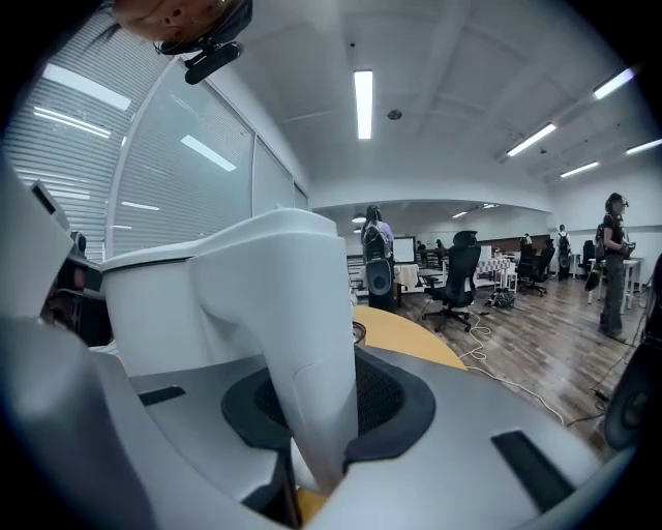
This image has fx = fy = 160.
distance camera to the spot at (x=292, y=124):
7.2 feet.
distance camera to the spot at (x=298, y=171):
8.4 feet.
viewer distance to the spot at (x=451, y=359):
0.9 feet.
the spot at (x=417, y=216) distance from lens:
15.9 feet.
